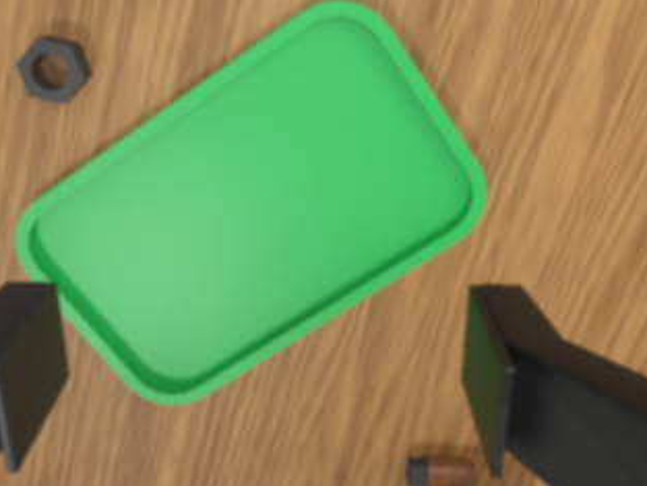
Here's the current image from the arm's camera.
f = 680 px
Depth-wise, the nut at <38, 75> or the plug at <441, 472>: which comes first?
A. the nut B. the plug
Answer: A
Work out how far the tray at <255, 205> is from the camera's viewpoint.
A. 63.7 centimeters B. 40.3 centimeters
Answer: B
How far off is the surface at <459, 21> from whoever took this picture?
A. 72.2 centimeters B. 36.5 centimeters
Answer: B
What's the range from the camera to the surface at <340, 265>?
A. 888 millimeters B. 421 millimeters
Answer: B
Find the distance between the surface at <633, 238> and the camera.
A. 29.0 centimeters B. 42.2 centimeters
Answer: B
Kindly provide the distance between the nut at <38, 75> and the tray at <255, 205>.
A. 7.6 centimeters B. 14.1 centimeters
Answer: B
